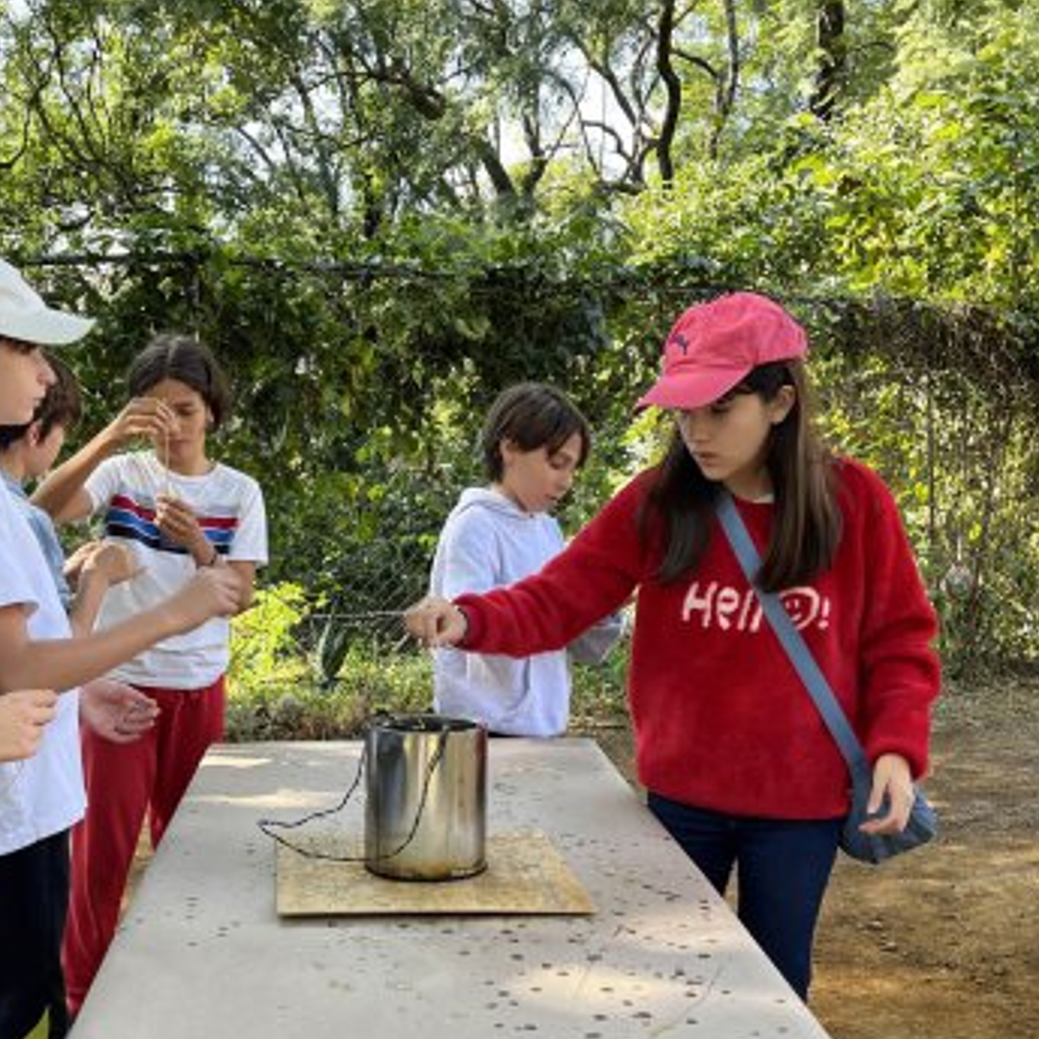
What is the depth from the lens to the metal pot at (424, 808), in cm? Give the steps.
Edge pixels: (424, 714), (424, 882)
True size across the line of sight: about 22.8 cm
Apparent size = 882 - 714 = 168 px
Focal length: about 1340 px
Distance = focal length * true size / apparent size = 1340 * 22.8 / 168 = 181.9 cm
